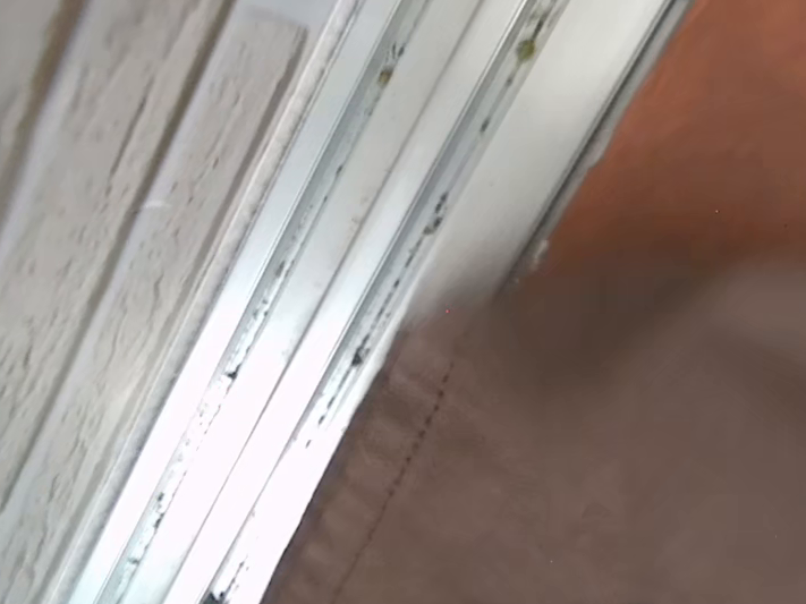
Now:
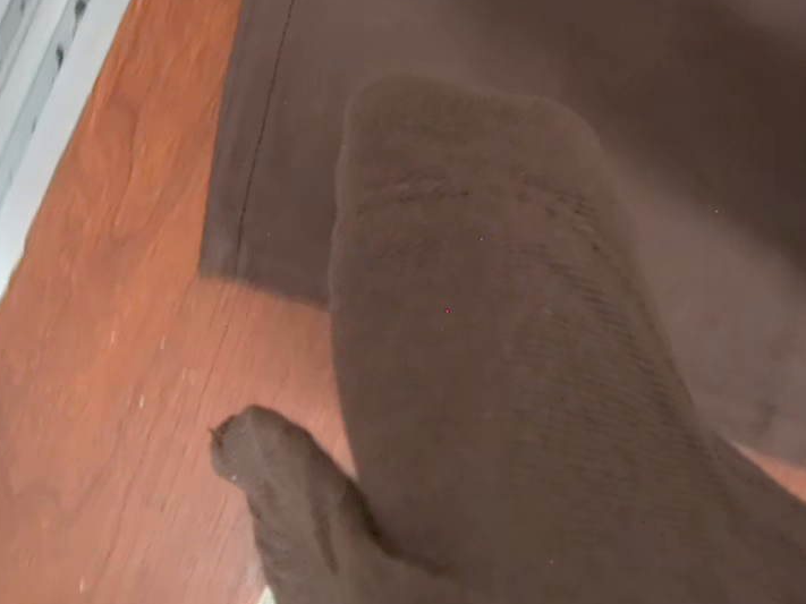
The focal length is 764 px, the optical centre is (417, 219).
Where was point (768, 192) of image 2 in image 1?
out of view
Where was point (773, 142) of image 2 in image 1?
out of view
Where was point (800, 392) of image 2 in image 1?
out of view
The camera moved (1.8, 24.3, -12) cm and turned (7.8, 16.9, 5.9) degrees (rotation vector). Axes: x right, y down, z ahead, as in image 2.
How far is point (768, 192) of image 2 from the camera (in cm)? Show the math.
In image 1: out of view, so can't triangulate
Estimated depth ≈ 28.8 cm
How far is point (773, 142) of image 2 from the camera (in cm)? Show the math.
In image 1: out of view, so can't triangulate
Estimated depth ≈ 28.9 cm
